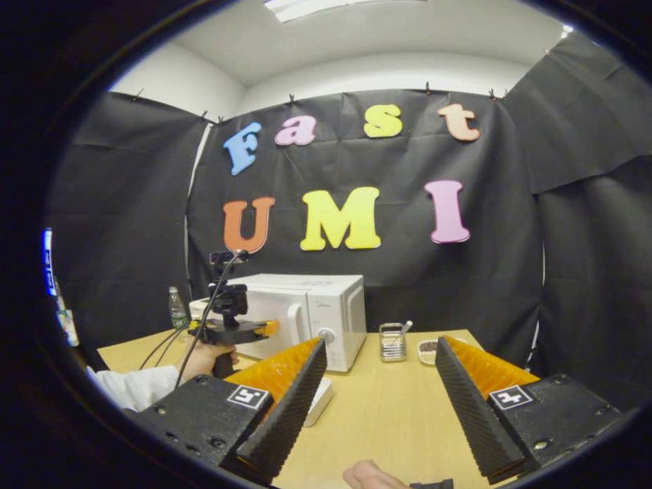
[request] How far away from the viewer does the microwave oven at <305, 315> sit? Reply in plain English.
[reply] The depth of the microwave oven at <305, 315> is 52.3 cm.
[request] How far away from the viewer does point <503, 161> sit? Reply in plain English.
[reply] The depth of point <503, 161> is 74.6 cm.
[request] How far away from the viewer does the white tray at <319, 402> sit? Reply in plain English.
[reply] The depth of the white tray at <319, 402> is 33.7 cm.
